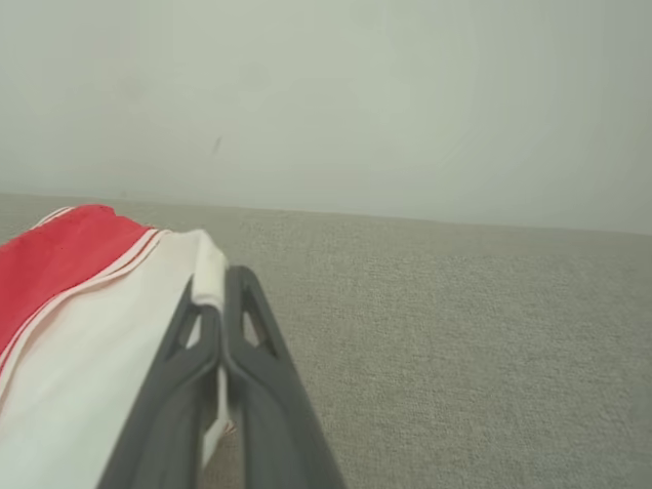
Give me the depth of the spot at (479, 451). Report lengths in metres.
Around 0.214 metres
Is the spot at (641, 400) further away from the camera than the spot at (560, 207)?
No
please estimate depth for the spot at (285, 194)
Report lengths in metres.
Around 0.557 metres
